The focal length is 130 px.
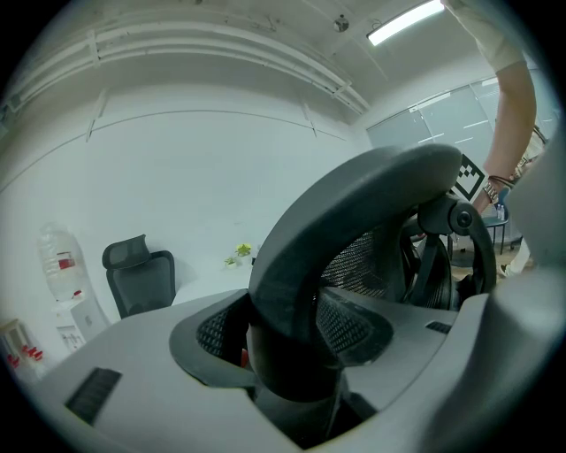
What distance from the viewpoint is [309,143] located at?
1759 millimetres

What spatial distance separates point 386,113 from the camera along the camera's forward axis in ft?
6.666

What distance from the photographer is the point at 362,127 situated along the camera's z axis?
99.39 inches

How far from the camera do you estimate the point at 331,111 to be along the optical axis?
2.392 m

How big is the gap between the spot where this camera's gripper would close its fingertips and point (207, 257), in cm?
105.7

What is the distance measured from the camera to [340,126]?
2.460 metres

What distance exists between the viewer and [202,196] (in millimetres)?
983

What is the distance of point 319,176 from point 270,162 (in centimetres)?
73.8

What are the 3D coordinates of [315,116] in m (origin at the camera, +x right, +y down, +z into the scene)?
(0.526, -1.893, 2.017)

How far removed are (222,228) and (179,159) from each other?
0.690 meters

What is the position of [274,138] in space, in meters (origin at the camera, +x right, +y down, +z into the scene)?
(-0.128, -0.997, 1.446)

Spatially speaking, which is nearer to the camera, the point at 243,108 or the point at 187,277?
the point at 187,277

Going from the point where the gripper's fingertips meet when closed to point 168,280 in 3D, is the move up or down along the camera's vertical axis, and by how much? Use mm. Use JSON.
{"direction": "down", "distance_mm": 315}

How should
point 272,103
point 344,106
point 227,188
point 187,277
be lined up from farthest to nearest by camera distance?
point 344,106 > point 272,103 > point 227,188 > point 187,277

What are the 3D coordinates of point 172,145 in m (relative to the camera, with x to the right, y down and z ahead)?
(-0.963, -0.660, 0.862)

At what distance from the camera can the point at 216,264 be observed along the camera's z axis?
97.6cm

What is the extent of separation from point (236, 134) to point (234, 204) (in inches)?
29.81

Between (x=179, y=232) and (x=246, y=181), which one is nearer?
(x=179, y=232)

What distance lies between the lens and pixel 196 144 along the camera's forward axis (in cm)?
98.0

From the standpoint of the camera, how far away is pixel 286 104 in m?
1.689

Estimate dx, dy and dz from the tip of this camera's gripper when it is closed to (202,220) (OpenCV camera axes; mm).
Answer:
(-650, -72, 855)

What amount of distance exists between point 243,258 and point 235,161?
0.876 m

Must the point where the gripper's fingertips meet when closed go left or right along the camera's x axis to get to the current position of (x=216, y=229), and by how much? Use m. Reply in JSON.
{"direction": "left", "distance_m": 0.558}

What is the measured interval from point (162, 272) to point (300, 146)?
1922mm

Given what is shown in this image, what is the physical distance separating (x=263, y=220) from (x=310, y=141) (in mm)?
1423

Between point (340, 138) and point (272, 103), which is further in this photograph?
point (340, 138)

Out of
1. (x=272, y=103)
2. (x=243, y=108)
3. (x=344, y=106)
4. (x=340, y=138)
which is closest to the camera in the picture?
(x=243, y=108)
